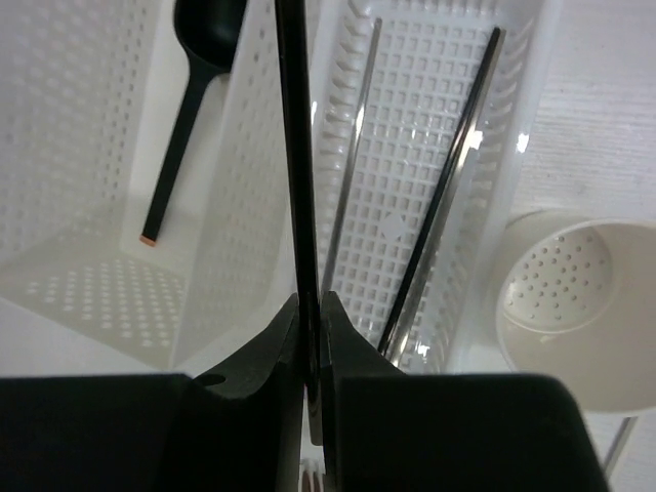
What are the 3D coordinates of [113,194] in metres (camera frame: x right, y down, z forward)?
(-0.140, -0.035, 0.259)

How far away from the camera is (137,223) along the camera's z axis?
0.28 meters

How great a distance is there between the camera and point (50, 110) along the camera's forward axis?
20.8cm

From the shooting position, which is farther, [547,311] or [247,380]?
[547,311]

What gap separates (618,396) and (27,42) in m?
0.30

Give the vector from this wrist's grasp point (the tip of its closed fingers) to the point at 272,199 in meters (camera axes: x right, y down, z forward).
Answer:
(-0.024, -0.044, 0.058)

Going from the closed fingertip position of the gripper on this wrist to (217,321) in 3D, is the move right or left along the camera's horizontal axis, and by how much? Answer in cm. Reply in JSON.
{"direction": "left", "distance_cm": 4.9}

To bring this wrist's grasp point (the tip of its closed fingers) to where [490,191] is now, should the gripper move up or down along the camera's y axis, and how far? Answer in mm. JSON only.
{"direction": "up", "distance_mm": 47}

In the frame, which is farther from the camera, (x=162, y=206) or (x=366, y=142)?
(x=162, y=206)

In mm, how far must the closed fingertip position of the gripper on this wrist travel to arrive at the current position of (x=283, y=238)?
79

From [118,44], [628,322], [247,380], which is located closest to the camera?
[247,380]

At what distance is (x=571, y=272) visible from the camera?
218 millimetres

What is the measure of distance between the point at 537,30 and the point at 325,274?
166 millimetres

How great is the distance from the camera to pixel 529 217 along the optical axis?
21.1cm

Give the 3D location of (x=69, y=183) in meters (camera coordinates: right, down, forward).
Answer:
(-0.147, -0.037, 0.226)

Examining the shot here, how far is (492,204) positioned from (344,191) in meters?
0.09

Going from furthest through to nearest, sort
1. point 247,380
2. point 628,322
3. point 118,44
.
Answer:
1. point 118,44
2. point 628,322
3. point 247,380

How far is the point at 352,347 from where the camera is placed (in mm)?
91

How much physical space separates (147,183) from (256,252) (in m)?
0.13

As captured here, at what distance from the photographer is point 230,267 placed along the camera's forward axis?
0.19 m

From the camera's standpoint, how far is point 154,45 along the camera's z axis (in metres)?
0.26

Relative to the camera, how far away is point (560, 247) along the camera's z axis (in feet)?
0.71

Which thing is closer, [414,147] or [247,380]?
[247,380]

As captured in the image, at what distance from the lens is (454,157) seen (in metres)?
0.22

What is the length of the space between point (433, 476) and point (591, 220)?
0.474ft

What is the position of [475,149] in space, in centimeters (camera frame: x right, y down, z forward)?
(7.9, -5.4, 22.0)

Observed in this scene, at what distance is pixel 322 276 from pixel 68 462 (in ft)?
0.74
